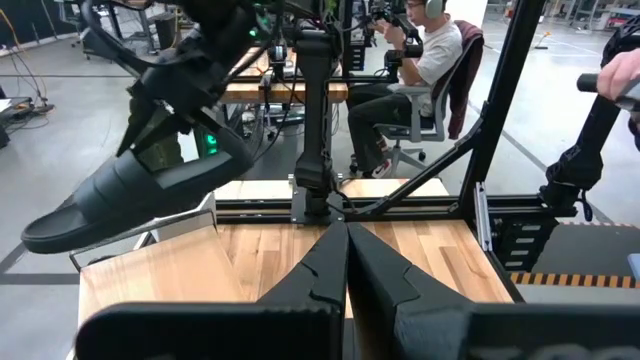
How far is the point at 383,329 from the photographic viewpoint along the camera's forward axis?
0.066m

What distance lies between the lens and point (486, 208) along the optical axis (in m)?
0.743

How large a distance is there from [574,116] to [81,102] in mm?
5844

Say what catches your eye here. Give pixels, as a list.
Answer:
- person [425, 60]

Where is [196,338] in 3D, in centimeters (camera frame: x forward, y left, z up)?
(3.5, 1.4, -1.7)

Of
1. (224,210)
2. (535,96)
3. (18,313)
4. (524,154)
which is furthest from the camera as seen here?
(535,96)

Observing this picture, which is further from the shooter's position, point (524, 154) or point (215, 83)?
point (524, 154)

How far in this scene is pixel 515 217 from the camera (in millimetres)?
802

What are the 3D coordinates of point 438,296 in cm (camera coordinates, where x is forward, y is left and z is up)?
(6.0, -2.2, -2.1)

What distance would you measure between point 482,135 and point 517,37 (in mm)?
194

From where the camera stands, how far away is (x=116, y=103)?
401.1 cm

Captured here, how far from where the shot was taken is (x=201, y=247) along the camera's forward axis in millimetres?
516

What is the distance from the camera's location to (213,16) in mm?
313

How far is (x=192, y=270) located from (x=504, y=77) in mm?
642

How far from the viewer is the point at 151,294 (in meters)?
0.443

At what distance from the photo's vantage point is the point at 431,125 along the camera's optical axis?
1895 mm

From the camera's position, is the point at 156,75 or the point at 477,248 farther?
the point at 477,248

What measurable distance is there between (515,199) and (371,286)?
2.993 feet
